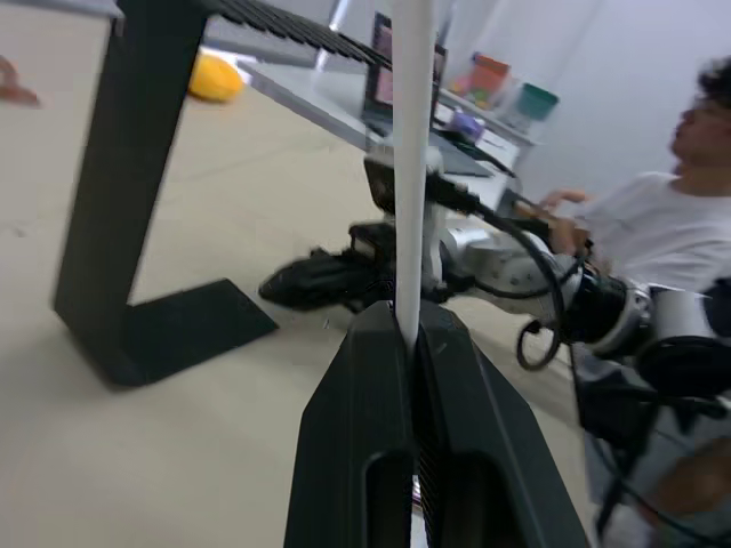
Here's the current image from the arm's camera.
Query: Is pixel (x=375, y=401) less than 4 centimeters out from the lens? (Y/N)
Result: N
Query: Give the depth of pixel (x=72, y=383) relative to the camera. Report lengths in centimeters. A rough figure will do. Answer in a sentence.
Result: Looking through the camera, pixel (x=72, y=383) is about 20 centimeters away.
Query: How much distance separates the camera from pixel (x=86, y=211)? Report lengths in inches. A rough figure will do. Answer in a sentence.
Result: The camera sees pixel (x=86, y=211) at a depth of 7 inches.
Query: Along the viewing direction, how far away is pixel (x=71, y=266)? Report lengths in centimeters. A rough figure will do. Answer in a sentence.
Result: Pixel (x=71, y=266) has a depth from the camera of 19 centimeters.
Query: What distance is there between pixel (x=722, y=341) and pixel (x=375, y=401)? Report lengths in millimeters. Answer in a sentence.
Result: Between pixel (x=722, y=341) and pixel (x=375, y=401), the distance is 352 millimeters.
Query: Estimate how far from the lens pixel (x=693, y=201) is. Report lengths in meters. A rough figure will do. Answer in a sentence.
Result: Pixel (x=693, y=201) has a depth from the camera of 0.92 meters.
